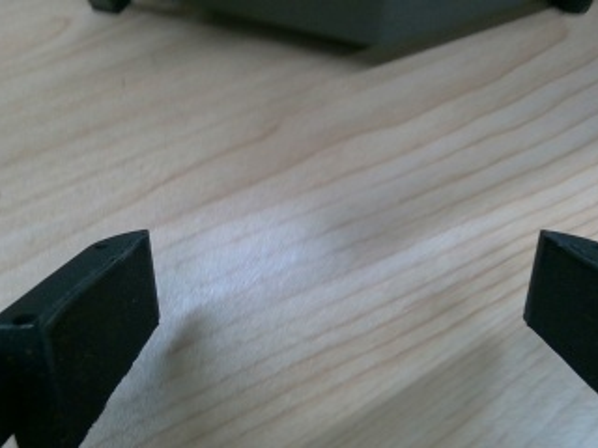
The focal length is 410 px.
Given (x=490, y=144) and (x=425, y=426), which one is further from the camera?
(x=490, y=144)

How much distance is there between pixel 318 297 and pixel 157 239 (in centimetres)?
6.4

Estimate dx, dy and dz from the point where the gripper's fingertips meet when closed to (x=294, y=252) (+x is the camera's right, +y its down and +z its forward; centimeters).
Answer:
(-1.1, 0.3, 3.8)

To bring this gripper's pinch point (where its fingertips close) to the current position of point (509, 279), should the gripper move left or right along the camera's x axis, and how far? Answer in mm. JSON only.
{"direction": "right", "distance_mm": 69}

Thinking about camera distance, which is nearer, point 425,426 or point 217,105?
point 425,426

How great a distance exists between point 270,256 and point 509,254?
91 millimetres

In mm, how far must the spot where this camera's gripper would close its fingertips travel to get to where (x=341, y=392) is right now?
50

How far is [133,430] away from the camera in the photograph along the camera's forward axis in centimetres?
12.2

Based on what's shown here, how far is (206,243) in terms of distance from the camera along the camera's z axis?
0.499 ft

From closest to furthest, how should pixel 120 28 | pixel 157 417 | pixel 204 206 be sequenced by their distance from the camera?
pixel 157 417, pixel 204 206, pixel 120 28

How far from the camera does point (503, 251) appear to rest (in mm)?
155

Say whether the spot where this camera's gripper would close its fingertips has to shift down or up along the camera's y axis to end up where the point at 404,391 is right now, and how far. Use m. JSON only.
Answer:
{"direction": "down", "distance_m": 0.047}

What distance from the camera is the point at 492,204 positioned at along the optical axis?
165 mm

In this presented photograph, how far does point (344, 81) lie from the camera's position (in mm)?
194

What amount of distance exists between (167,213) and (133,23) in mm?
115

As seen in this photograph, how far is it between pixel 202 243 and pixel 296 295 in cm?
4.0

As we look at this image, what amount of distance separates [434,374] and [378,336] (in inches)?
0.85

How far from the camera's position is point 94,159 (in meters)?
0.17

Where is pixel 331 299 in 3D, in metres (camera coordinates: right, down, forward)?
(0.012, 0.027, 0.144)

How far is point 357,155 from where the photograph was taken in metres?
0.17

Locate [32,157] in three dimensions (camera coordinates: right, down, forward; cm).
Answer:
(-11.0, -2.7, 16.6)

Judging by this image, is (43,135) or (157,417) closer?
(157,417)

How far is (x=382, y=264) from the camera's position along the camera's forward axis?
0.496 ft

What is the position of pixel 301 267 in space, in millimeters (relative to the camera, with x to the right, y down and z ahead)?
(1, 16, 149)

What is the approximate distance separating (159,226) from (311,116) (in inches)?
3.20

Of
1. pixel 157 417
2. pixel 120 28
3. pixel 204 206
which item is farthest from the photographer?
pixel 120 28

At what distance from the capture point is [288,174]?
0.550ft
